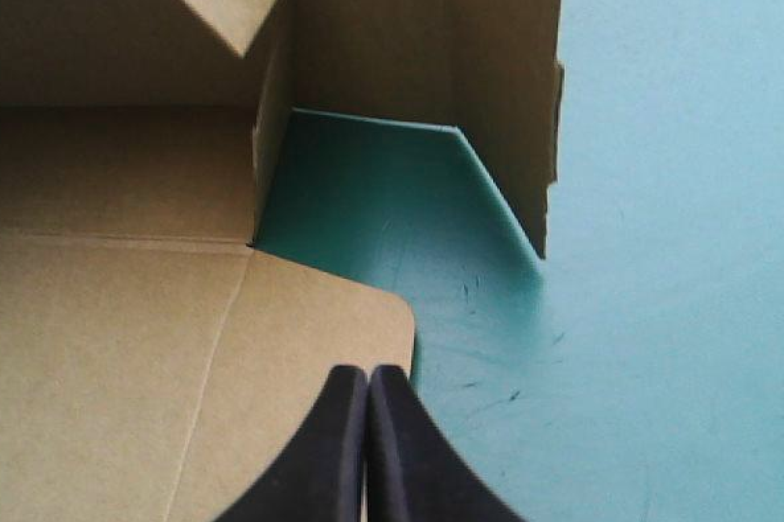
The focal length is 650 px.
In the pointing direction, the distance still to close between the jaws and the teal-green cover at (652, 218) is 7.7 in.
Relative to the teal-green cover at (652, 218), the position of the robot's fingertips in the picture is lower.
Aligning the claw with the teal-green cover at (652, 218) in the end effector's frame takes 5.5 in to the right and 1.1 in down.
